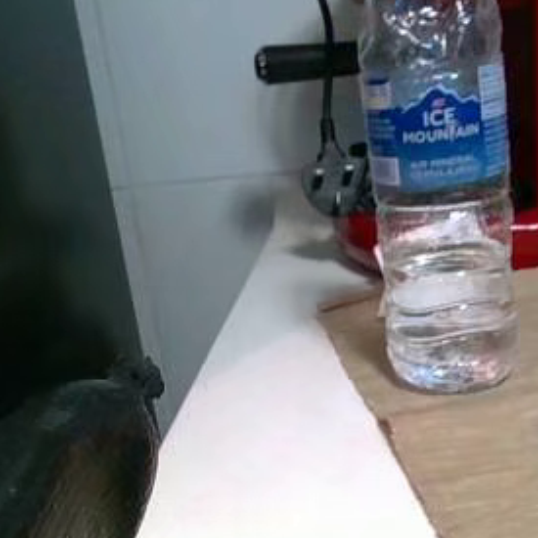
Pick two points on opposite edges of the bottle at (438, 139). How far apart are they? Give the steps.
Physical size ≈ 5.6 cm
Endpoints: (370, 144), (505, 135)
Apparent size = √((505 - 370)² + (144 - 135)²) = 135 px
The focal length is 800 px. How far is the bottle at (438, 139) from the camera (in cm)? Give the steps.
Depth = focal length × physical size / apparent size = 800 × 5.6 / 135 = 33.2 cm
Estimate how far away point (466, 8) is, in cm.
31.4
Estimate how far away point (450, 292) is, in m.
0.355
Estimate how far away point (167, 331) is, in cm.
80.2
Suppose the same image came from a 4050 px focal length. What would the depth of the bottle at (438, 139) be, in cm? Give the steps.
Depth = focal length × physical size / apparent size = 4050 × 5.6 / 135 = 168.0 cm
